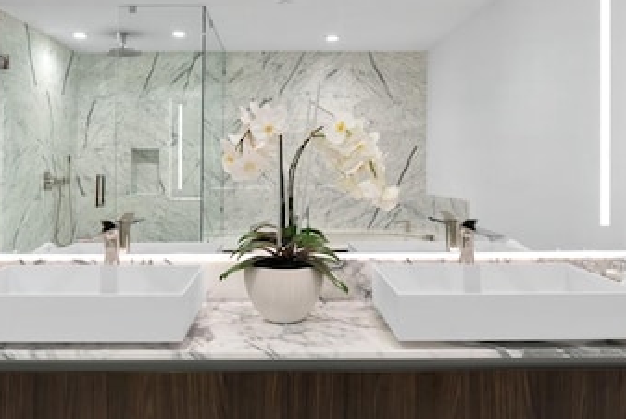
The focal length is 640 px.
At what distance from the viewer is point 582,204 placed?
216 centimetres

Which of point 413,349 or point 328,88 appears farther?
point 328,88

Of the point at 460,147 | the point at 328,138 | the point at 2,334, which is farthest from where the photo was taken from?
the point at 460,147

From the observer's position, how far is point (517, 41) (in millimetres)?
2120

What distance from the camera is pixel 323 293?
2.11 metres

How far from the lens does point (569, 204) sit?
2.16m

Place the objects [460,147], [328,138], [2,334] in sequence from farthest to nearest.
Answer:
[460,147] > [328,138] > [2,334]

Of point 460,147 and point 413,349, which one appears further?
point 460,147

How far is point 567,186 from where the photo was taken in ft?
7.06

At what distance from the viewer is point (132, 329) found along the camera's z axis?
1.51 metres

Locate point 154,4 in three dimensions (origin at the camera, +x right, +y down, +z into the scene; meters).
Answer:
(-0.52, -0.67, 2.04)

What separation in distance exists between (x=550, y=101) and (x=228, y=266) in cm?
120

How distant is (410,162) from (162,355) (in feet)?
3.38

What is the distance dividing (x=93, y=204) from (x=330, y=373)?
1.02 meters

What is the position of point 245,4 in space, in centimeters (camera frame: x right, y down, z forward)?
(-22, -67, 206)

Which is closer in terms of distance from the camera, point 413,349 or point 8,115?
point 413,349

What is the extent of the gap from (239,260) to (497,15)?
1173 mm

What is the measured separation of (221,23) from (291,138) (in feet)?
1.45

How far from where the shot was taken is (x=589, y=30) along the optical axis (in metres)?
2.11

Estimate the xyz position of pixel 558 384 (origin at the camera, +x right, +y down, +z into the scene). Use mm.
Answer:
(570, 405, 1537)

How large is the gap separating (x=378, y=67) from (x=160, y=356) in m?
1.15

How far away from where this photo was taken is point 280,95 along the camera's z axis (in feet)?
6.83

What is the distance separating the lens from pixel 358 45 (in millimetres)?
2088
